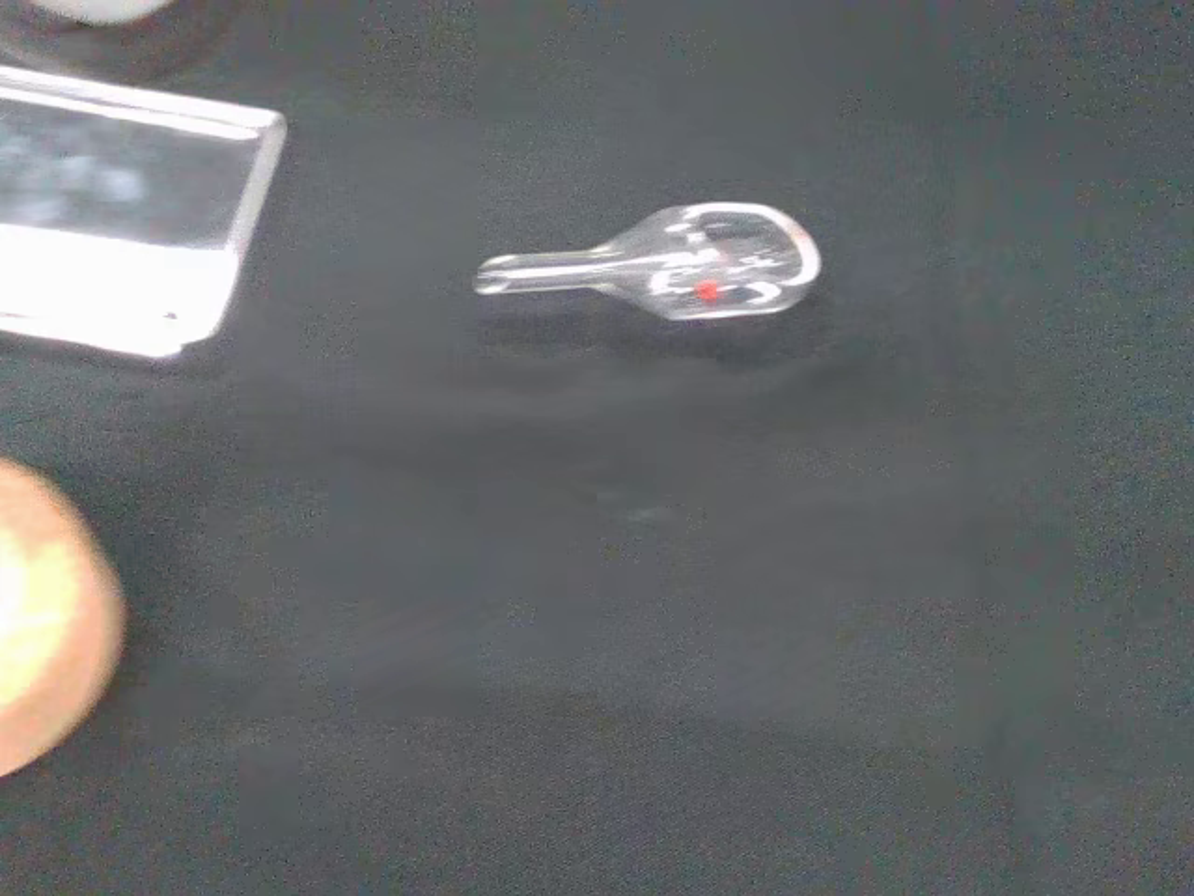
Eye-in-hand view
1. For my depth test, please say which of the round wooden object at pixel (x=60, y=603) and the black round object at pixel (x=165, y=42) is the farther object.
The black round object.
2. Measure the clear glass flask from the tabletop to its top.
0.023 metres.
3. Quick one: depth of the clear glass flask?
0.363 metres.
